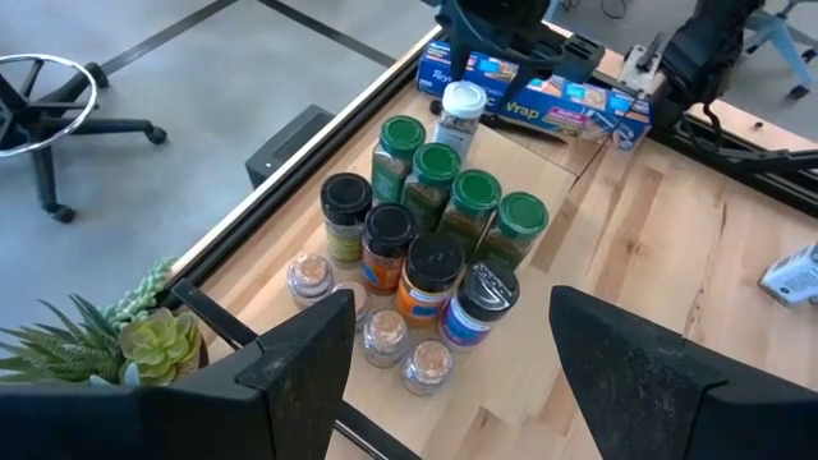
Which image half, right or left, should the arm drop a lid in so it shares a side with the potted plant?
Left.
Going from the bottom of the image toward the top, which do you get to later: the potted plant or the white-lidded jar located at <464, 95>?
The white-lidded jar.
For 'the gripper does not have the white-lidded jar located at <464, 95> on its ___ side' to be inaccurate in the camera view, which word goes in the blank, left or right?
Right.
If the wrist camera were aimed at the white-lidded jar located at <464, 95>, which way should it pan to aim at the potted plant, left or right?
Left.
